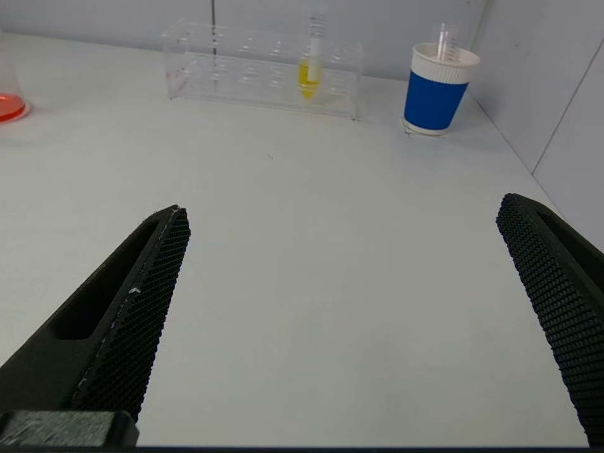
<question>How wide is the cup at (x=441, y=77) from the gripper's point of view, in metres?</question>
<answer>approx. 0.063 m</answer>
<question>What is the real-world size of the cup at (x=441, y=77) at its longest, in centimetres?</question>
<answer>approx. 8.9 cm</answer>
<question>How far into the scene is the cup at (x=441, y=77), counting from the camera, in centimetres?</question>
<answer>approx. 45.6 cm</answer>
